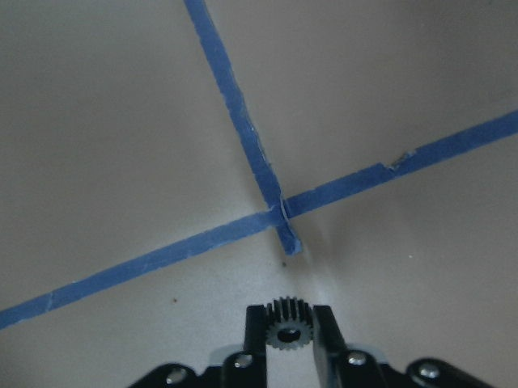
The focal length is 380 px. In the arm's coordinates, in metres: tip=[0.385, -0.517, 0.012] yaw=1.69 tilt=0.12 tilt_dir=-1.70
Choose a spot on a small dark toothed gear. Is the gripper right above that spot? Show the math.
Small dark toothed gear: at (290, 319)
Spot straight below the gripper: (288, 329)
Offset right in the picture ≈ 0.002 m
Offset up in the picture ≈ 0.009 m
Picture right, in the arm's axes = (cos(yaw), sin(yaw)) = (cos(1.69), sin(1.69)) = (-0.119, 0.993)
Picture up, in the arm's axes = (-sin(yaw), cos(yaw)) = (-0.993, -0.119)
Move = offset right × picture right + offset up × picture up = 0.002 × (-0.119, 0.993) + 0.009 × (-0.993, -0.119) = (-0.009, 0.001) m
Target = tip + move = (0.385, -0.517) + (-0.009, 0.001) = (0.376, -0.516) m
Length of the move = √((-0.009)² + 0.001²) = 0.009 m
Lined up (within 0.02 m)? 0.009 < 0.02, so yes
